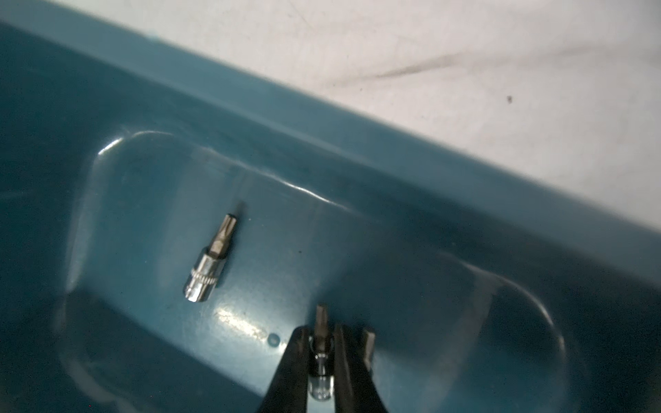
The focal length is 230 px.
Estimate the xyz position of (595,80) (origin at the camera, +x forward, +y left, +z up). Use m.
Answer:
(0.079, -0.094, 0.041)

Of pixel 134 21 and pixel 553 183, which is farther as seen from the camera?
pixel 134 21

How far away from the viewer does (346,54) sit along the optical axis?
0.302 feet

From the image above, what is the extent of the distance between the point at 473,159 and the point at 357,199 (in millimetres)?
46

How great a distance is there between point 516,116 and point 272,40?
3.88 inches

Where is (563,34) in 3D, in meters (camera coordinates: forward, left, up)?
(0.080, -0.083, 0.056)

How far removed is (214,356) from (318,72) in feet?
0.425

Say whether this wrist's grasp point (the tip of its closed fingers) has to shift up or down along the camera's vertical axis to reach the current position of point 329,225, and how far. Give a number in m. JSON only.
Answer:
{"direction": "up", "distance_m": 0.043}

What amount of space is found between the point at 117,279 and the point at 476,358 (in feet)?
0.548

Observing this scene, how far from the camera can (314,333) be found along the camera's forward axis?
0.092 meters

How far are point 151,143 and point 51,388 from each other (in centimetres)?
12.6

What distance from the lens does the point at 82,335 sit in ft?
0.401

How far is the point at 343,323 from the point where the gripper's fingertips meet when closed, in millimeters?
10

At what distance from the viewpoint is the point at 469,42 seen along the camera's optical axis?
8.5 centimetres

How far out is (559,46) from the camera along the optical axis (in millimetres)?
80

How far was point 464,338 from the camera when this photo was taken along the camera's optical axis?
3.61 inches

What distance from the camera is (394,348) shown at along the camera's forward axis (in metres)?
0.097

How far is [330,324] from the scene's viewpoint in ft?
0.328

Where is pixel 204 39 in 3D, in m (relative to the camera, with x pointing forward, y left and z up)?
(0.101, 0.052, 0.068)

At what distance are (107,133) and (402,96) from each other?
13.1cm

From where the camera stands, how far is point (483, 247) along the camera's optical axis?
8.7 cm

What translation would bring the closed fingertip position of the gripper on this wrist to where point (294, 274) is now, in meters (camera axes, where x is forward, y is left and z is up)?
(0.006, 0.014, 0.023)

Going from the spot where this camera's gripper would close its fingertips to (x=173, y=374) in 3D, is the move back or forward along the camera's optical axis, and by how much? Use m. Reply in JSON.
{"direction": "forward", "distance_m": 0.020}

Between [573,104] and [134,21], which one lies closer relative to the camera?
[573,104]

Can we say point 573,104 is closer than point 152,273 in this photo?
Yes
